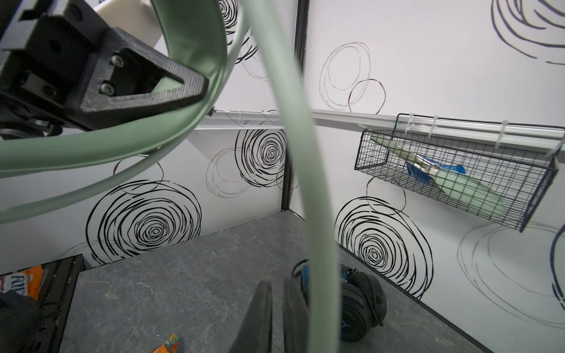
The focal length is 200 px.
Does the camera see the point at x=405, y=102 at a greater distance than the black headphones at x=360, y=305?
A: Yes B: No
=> A
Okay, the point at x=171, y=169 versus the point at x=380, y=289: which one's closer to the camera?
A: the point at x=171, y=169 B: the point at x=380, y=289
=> B
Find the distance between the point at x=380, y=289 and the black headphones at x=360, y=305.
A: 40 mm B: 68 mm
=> B
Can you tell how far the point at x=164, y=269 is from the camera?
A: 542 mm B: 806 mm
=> A
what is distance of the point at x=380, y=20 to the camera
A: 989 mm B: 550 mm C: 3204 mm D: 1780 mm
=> B
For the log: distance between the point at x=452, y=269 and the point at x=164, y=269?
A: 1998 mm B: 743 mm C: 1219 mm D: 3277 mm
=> B
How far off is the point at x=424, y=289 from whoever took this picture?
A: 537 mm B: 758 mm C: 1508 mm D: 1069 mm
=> A
